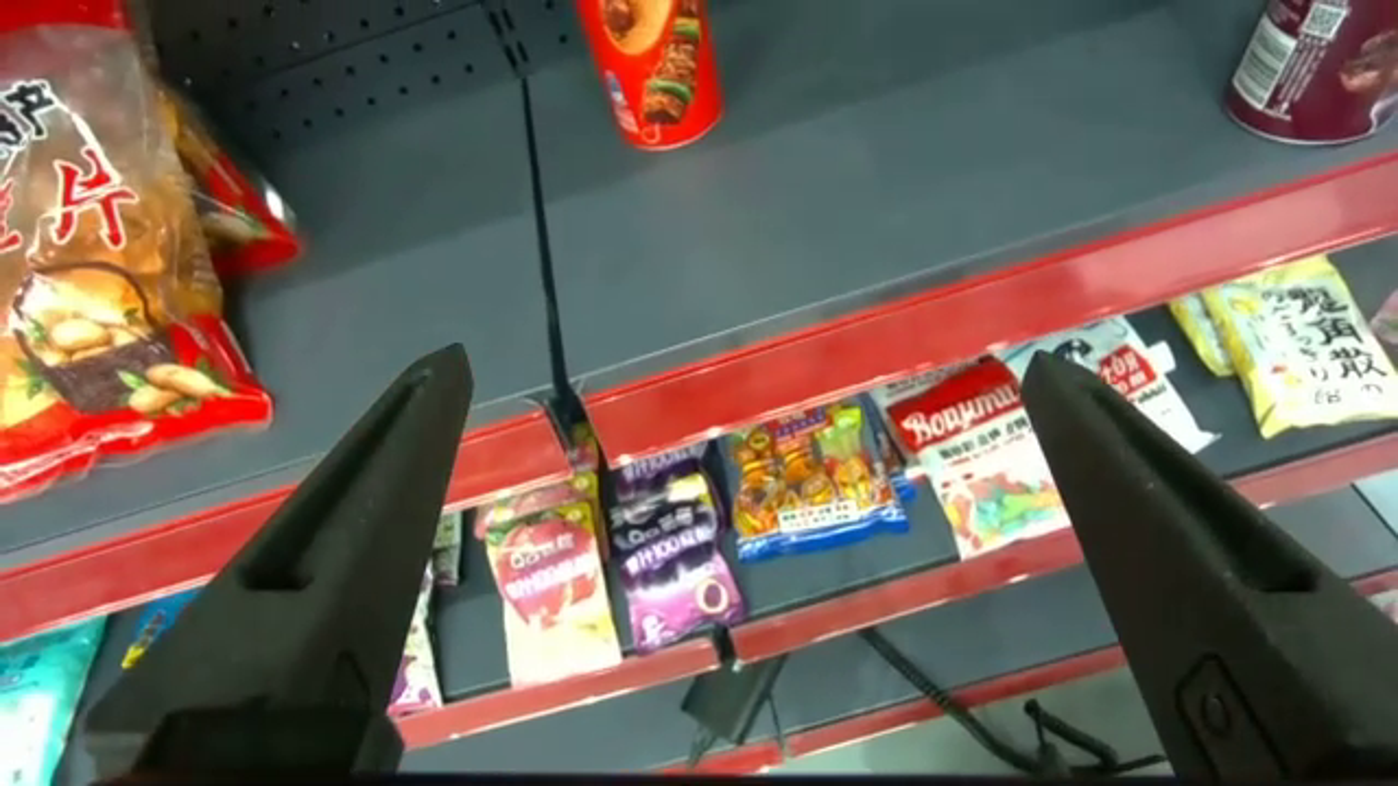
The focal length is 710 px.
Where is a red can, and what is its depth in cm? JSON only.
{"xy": [647, 33], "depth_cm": 35.8}
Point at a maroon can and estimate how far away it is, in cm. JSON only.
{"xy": [1313, 88], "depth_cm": 30.2}
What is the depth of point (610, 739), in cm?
99.3
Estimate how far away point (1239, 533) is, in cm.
8.6
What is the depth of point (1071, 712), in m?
0.986
